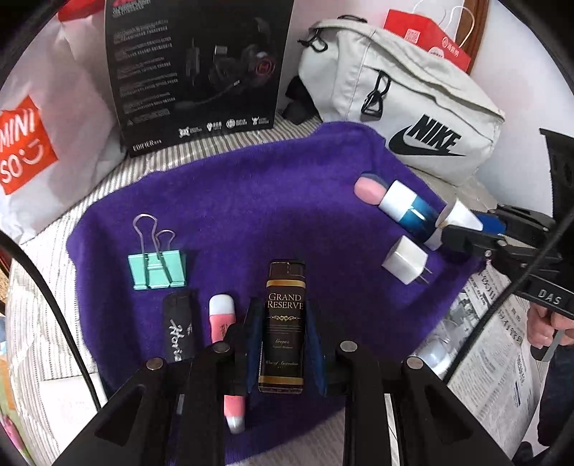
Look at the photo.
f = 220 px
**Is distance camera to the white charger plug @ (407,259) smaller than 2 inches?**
No.

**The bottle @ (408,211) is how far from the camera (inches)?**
7.1 inches.

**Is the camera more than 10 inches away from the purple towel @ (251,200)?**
No.

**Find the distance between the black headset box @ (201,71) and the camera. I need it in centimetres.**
17.5 centimetres.

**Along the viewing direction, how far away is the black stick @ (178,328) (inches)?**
4.7 inches.

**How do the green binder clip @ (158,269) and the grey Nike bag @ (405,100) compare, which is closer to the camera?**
The green binder clip.

